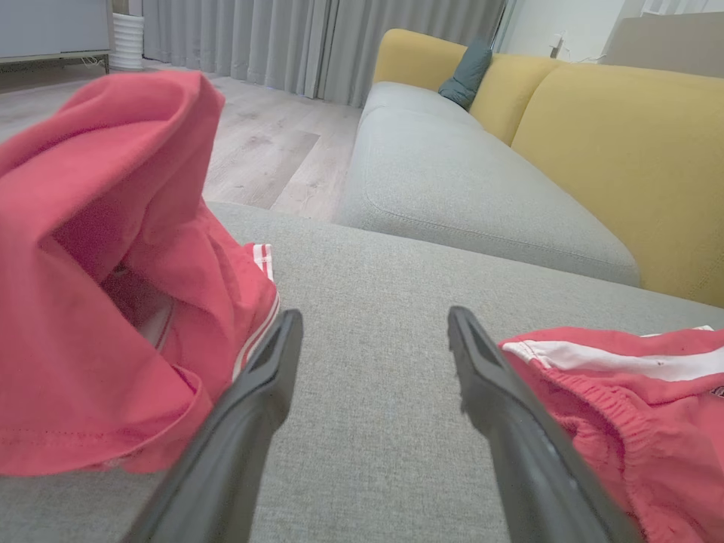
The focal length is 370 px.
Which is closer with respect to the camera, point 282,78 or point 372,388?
point 372,388

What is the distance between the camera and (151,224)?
176 millimetres

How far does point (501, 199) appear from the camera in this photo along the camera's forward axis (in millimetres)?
689

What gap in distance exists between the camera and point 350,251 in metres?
0.384

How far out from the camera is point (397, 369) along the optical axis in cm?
24.5

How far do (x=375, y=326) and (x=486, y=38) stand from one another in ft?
12.278

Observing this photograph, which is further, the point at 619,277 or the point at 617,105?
the point at 617,105

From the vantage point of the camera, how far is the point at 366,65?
11.058ft

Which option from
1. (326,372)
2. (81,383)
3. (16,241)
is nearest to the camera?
(16,241)

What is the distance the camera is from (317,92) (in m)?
3.470

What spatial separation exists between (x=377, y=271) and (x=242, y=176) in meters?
1.289

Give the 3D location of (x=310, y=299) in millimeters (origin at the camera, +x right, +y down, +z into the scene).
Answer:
(-41, 23, 293)

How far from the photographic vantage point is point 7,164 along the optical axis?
0.149m

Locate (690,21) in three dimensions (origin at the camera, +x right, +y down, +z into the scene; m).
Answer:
(1.046, -0.801, 1.112)

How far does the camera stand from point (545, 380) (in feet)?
0.651

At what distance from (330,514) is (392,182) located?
0.584 meters

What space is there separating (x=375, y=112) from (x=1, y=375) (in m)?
1.444

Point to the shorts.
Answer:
[682,423]

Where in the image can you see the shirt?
[41, 302]
